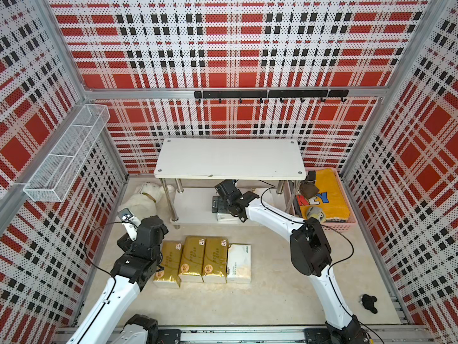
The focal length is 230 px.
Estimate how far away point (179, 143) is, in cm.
86.7
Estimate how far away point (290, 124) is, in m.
1.068
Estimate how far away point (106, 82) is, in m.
0.895
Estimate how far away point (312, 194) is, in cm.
104.1
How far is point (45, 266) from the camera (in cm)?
73.2
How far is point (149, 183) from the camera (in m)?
1.070
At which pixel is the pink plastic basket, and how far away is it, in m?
(323, 195), 1.050 m
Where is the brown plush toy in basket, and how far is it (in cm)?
(308, 189), 104.7 cm
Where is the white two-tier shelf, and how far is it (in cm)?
(268, 176), 75.1 cm
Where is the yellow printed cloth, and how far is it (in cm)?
(330, 197), 104.1 cm
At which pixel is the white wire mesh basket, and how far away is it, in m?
(52, 181), 0.698 m
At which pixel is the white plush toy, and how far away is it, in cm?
(143, 205), 99.4 cm
